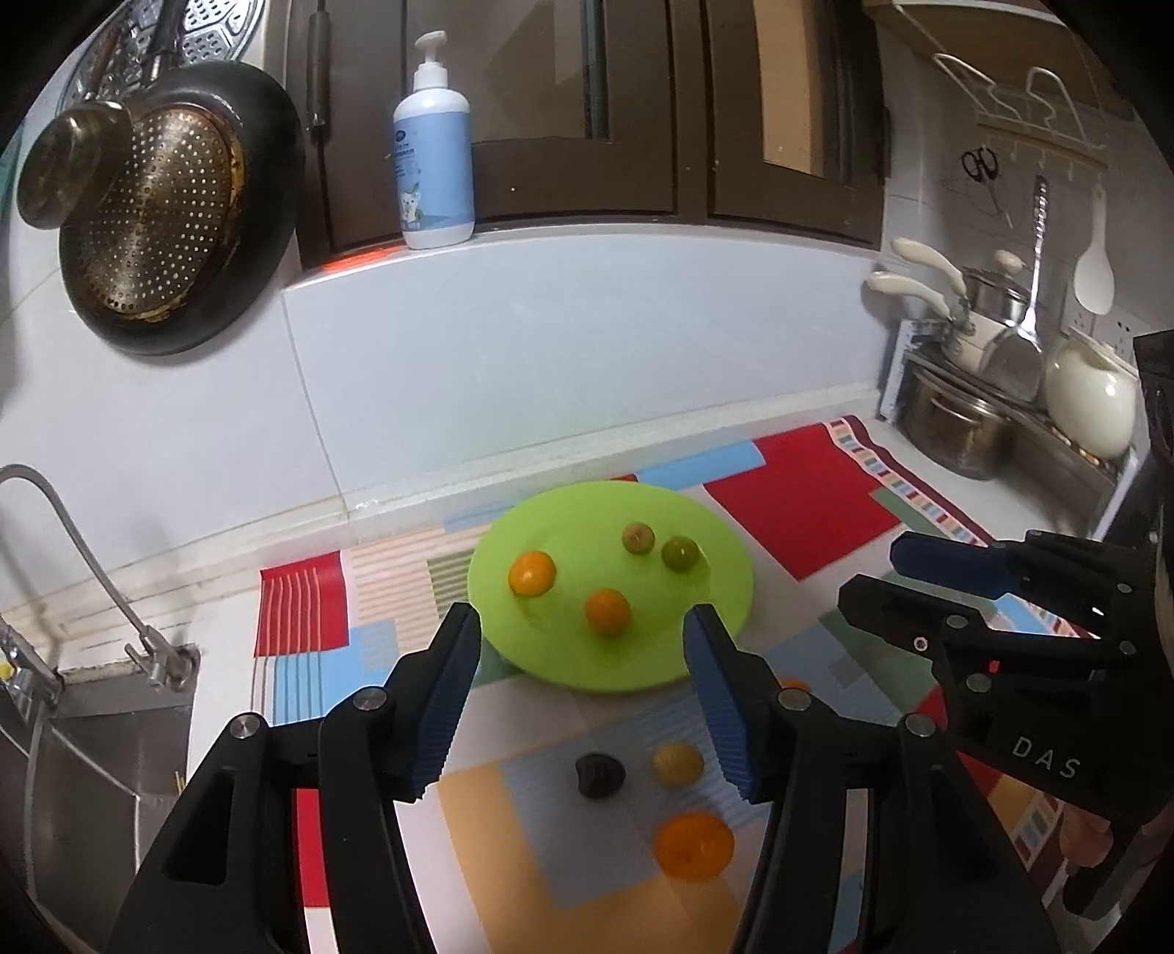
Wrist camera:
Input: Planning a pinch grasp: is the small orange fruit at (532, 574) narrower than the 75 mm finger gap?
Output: Yes.
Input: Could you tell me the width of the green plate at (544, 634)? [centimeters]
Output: Approximately 21.5 cm.
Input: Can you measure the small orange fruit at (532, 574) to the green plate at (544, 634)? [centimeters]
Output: approx 4.6 cm
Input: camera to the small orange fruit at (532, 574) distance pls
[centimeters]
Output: I'd estimate 32.6 cm.
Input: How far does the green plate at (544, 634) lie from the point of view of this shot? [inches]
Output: Somewhere near 11.9 in.
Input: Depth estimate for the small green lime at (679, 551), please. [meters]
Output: Around 0.346 m.
